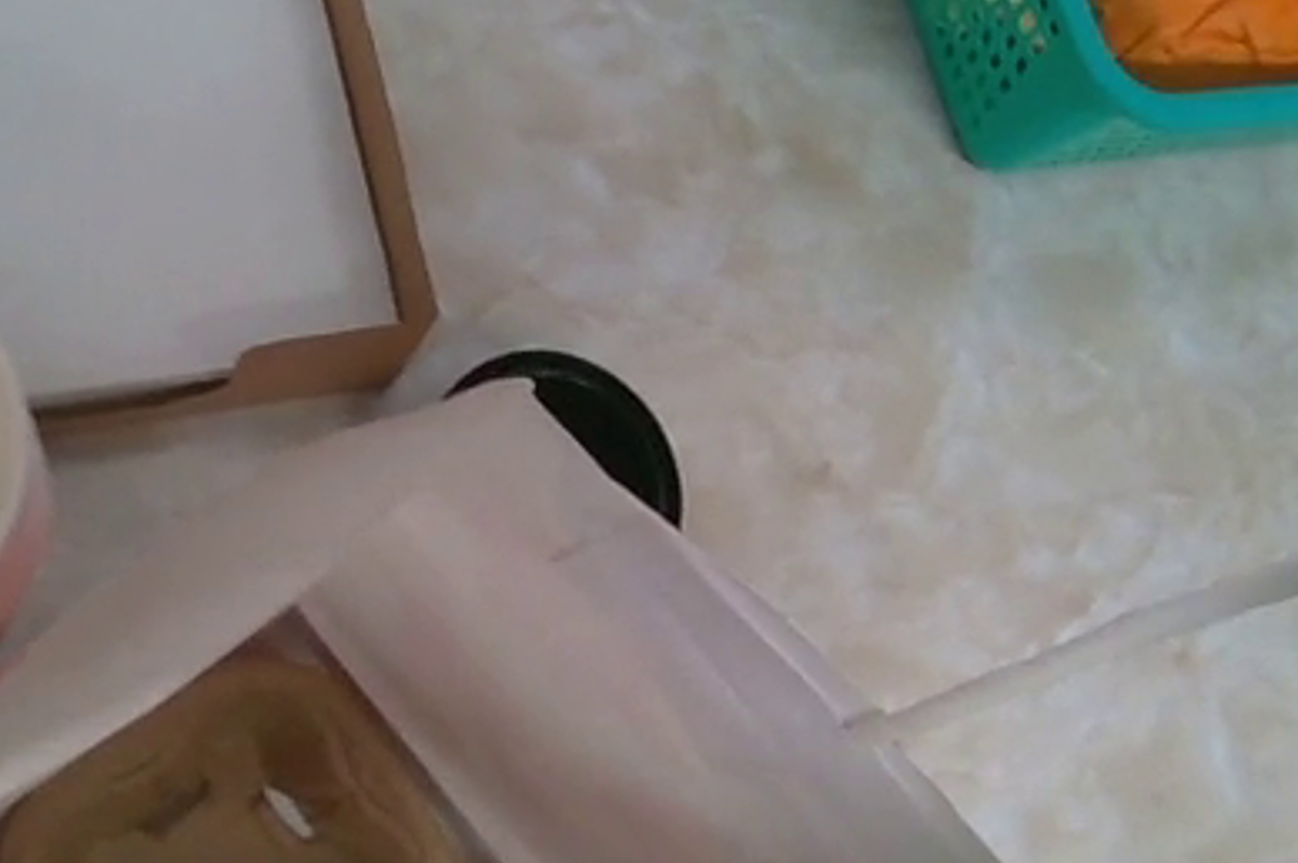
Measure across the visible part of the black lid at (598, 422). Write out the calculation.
Real size ≈ 7.1 cm
Opposite edges: (493, 360), (677, 469)
Size in the image = sqrt((677 - 493)^2 + (469 - 360)^2) = 214 px
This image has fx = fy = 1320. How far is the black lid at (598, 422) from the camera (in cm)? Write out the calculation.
Depth = focal length * real size / size in the image = 1320 * 7.1 / 214 = 43.8 cm
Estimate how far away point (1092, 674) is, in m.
0.500
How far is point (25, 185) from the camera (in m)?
0.399
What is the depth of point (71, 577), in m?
0.401
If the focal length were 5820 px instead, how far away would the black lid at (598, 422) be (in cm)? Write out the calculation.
Depth = focal length * real size / size in the image = 5820 * 7.1 / 214 = 193.1 cm
